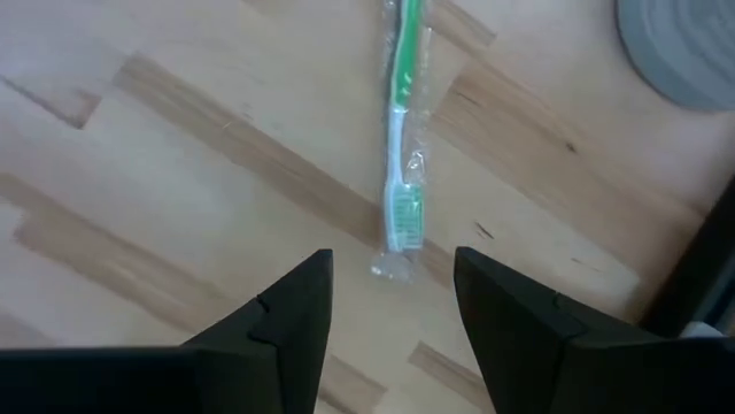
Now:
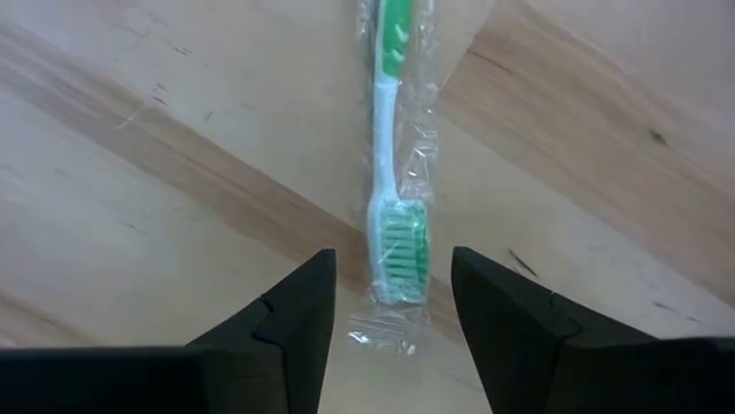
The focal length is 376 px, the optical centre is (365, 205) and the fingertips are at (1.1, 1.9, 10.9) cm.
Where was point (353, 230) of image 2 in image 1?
[371, 203]
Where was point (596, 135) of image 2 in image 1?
[532, 146]
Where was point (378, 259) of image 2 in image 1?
[390, 221]
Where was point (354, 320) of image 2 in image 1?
[374, 260]
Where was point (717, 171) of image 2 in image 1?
[609, 172]
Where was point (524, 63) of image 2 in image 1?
[485, 99]
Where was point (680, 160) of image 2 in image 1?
[586, 163]
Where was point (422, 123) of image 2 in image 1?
[419, 135]
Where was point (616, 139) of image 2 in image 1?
[544, 149]
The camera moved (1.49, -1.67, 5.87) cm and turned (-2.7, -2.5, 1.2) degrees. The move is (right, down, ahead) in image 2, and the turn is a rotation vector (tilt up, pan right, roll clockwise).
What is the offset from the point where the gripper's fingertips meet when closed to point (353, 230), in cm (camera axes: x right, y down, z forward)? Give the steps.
In image 1: (371, 203)
Lens distortion: small
With the camera's turn undone = (371, 203) rotated by (2.7, 2.5, -1.2) degrees = (387, 185)
Parallax in y = 185 - 230 = -45 px
Pixels from centre = 185 - 205 = -20 px
Depth = (focal length * move down - pixels from centre * move ahead) / parallax = (376 * (-1.67) - (-20) * 5.87) / (-45) = (-627.92 - (-117.4)) / (-45) = -510.52 / (-45) = 11.3 cm
Right of the camera = (x - centre x) * depth / focal length = (353 - 365) * 11.3 / 376 = -0.4 cm
Down from the camera = (y - centre y) * depth / focal length = (230 - 205) * 11.3 / 376 = 0.8 cm
Offset = (right, down, depth) - fingertips = (-0.4, 0.8, 11.3) - (1.1, 1.9, 10.9) = (-1.5, -1.1, 0.4) cm
Is that point where the fingertips would close? maybe
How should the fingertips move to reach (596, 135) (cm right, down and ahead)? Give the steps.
In image 1: (532, 146)
Lens distortion: small
With the camera's turn undone = (532, 146) rotated by (2.7, 2.5, -1.2) degrees = (552, 122)
Parallax in x = 552 - 596 = -44 px
Pixels from centre = 552 - 365 = 187 px
Depth = (focal length * move right - pixels from centre * move ahead) / parallax = (376 * 1.49 - 187 * 5.87) / (-44) = (560.24 - 1097.69) / (-44) = -537.45 / (-44) = 12.2 cm
Right of the camera = (x - centre x) * depth / focal length = (596 - 365) * 12.2 / 376 = 7.5 cm
Down from the camera = (y - centre y) * depth / focal length = (135 - 205) * 12.2 / 376 = -2.3 cm
Offset = (right, down, depth) - fingertips = (7.5, -2.3, 12.2) - (1.1, 1.9, 10.9) = (6.4, -4.2, 1.3) cm
Is that point where the fingertips would close? no
